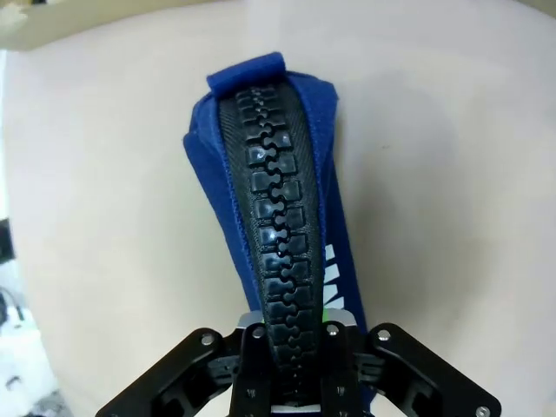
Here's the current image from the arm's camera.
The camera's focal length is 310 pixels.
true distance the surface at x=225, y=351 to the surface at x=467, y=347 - 0.199 metres
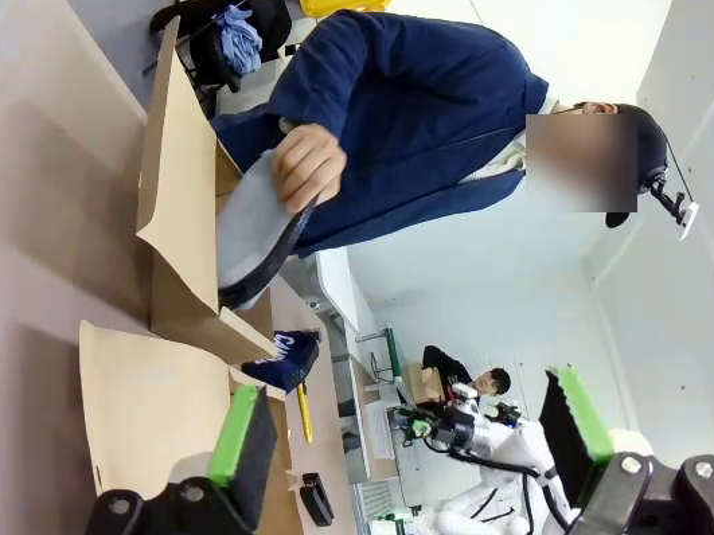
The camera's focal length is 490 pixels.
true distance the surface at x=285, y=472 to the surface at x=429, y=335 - 3.474 metres
